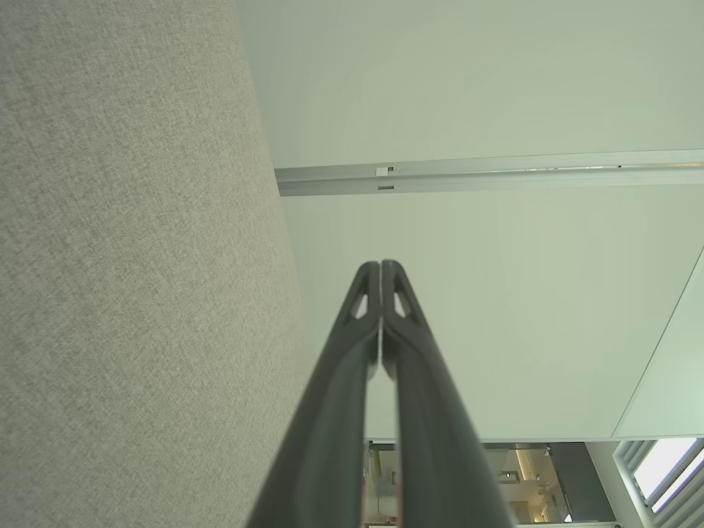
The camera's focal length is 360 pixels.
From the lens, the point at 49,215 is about 5.9 in away.
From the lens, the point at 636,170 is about 24.7 in away.
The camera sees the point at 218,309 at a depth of 11.0 in.
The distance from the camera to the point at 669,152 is 23.7 in.
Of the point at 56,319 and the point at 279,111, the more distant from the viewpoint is the point at 279,111.
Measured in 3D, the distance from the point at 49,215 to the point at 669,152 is 34.1 in.
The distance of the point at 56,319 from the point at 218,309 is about 5.0 in.
